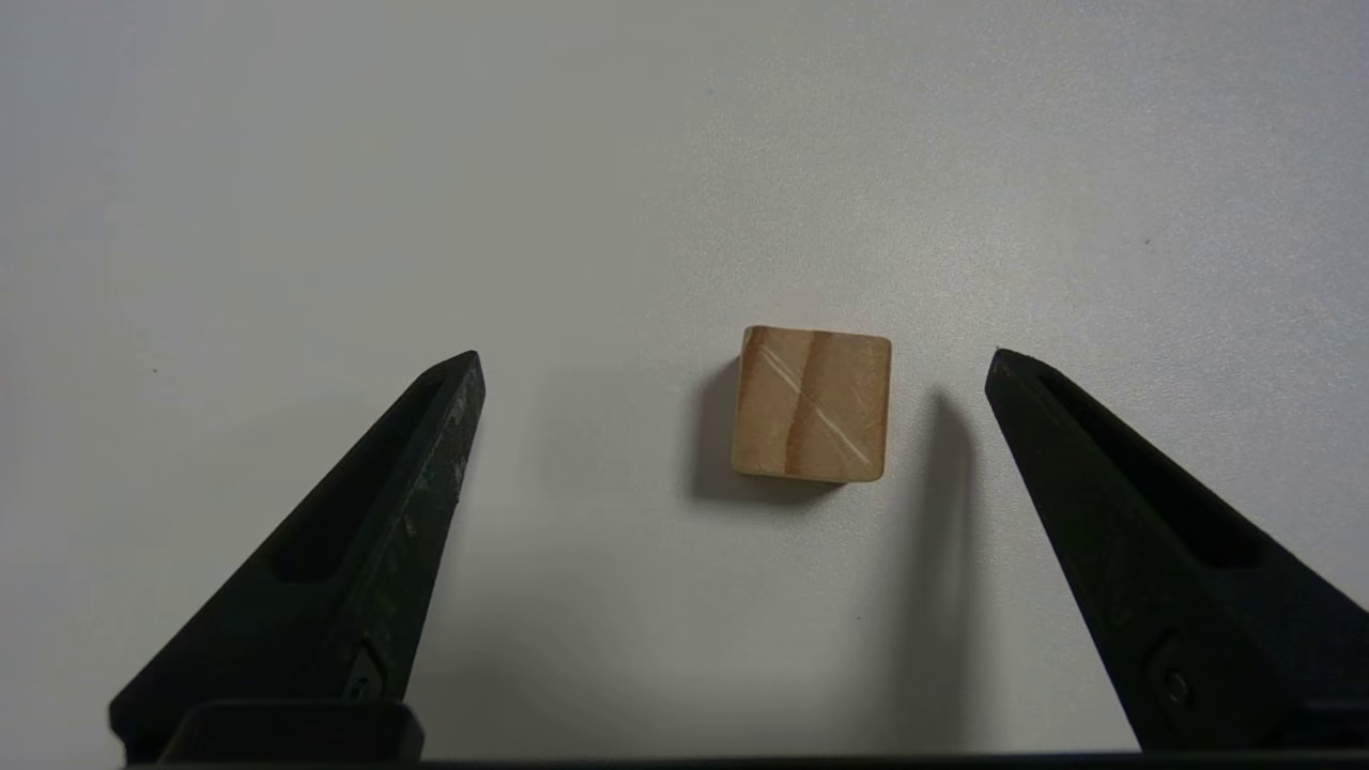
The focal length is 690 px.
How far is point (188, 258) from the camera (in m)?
0.154
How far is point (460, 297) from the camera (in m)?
0.149
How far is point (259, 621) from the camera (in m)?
0.068
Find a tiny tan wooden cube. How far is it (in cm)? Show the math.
Pixel: (810, 426)
Edge pixels: (738, 399), (887, 412)
Apparent span = sqrt((887 - 738)^2 + (412 - 399)^2) = 150 px
Physical span: about 2.5 cm
Distance = focal length * physical span / apparent span = 690 * 2.5 / 150 = 11.5 cm
